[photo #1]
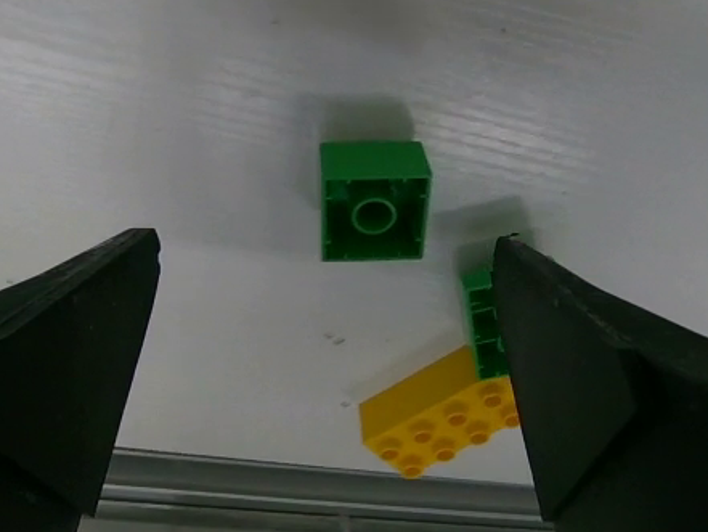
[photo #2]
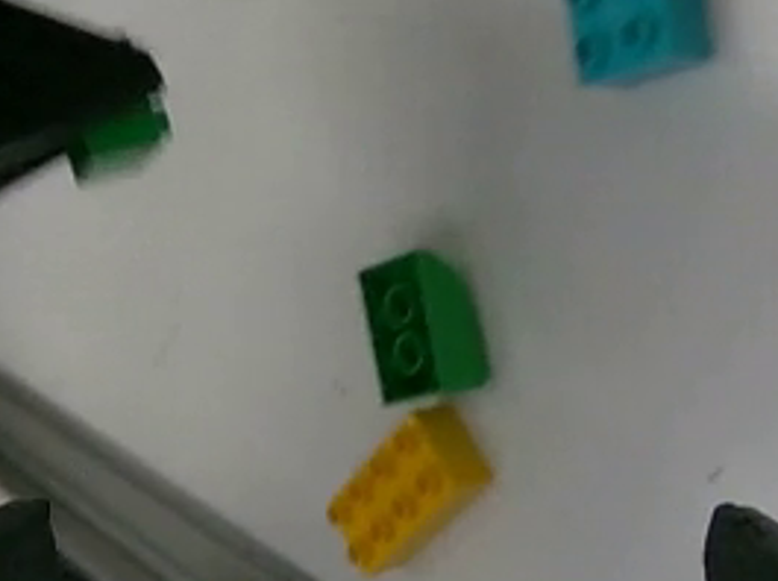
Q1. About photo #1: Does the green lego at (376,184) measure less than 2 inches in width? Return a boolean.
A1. True

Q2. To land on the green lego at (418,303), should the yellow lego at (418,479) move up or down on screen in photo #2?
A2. up

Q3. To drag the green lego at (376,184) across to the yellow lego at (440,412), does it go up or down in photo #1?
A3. down

